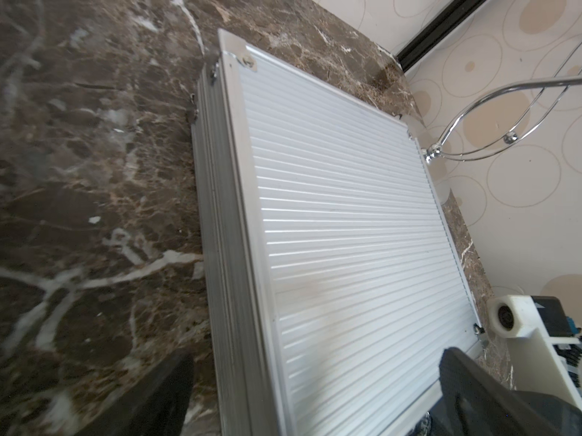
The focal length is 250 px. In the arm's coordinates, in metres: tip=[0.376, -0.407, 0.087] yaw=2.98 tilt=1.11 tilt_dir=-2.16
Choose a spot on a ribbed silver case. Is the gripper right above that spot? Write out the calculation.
Ribbed silver case: at (341, 299)
Spot straight below the gripper: (301, 361)
Gap right in the image ≈ 0.023 m
Gap up in the image ≈ 0.026 m
Image right, in the arm's axes = (cos(yaw), sin(yaw)) = (cos(2.98), sin(2.98)) = (-0.987, 0.161)
Image up, in the arm's axes = (-sin(yaw), cos(yaw)) = (-0.161, -0.987)
Move = gap right × image right + gap up × image up = 0.023 × (-0.987, 0.161) + 0.026 × (-0.161, -0.987) = (-0.027, -0.022) m
Target = tip + move = (0.376, -0.407) + (-0.027, -0.022) = (0.349, -0.429) m
Length of the move = √((-0.027)² + (-0.022)²) = 0.035 m
Lined up (within 0.02 m)? 0.035 ≥ 0.02, so no
